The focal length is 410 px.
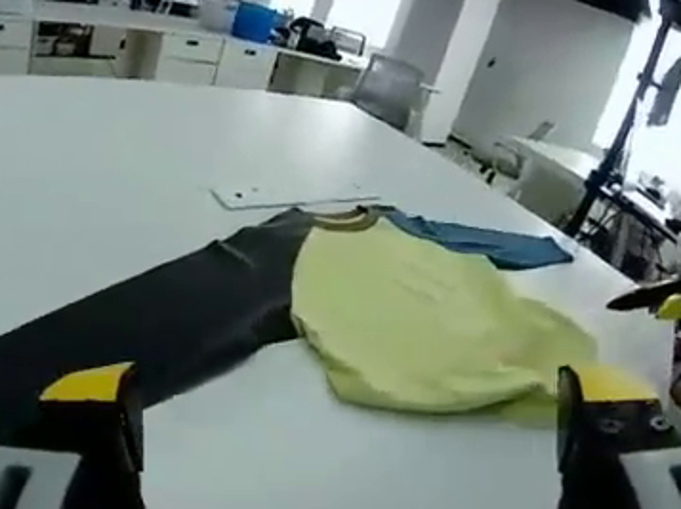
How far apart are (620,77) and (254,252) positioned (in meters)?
4.989

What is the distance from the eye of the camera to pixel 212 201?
0.491 m

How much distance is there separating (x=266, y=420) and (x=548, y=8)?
5.444 meters

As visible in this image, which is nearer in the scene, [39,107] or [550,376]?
[550,376]

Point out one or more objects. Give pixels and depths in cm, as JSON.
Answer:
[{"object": "flat white strip", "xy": [269, 197], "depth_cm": 54.0}, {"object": "dark sleeve", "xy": [117, 326], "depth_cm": 28.2}, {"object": "blue sleeve", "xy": [479, 241], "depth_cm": 64.0}]

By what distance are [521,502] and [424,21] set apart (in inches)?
185.50

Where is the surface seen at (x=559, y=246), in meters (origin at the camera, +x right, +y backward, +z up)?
(0.455, -0.750, 0.004)

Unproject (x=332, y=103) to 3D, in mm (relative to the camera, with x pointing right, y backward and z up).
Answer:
(-25, -1205, 472)

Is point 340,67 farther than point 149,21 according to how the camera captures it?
Yes

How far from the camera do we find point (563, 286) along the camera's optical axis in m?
0.606

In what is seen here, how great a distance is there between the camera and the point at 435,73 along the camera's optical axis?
3.987m

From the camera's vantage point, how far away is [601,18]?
11.294 ft

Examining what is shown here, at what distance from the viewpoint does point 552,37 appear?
392.6cm

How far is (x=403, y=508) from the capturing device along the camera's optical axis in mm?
238

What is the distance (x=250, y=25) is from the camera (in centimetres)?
230.4

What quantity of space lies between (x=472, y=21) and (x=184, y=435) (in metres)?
4.707

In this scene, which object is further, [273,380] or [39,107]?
[39,107]

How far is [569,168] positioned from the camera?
6.612ft
